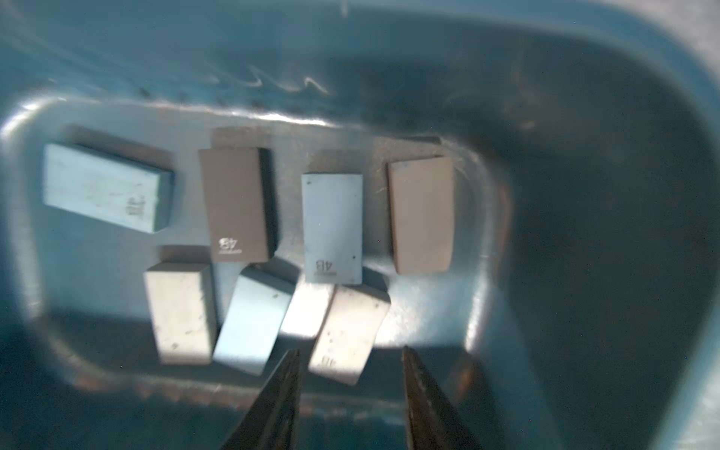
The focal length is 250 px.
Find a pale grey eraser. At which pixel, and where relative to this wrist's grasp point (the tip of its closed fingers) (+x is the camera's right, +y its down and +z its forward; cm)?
(347, 335), offset (-0.3, -0.2, 1.9)

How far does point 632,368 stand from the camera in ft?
0.213

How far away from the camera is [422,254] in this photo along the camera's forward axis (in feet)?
0.347

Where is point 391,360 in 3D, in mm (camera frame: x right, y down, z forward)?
(20, 67, 128)

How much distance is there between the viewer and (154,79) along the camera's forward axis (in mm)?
88

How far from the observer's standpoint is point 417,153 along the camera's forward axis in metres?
0.103

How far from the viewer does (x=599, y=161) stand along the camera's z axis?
64 millimetres

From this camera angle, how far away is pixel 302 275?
4.69 inches

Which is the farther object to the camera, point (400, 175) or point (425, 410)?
point (400, 175)

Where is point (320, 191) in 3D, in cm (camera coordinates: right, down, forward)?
(-1.3, -1.1, 10.0)

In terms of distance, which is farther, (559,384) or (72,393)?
(72,393)

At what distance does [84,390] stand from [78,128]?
0.394 feet

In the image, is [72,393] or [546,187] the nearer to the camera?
[546,187]

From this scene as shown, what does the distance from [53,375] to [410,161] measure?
196mm

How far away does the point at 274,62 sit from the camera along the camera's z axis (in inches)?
2.58

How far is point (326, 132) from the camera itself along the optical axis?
0.103 m

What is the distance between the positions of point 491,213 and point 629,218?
0.152ft
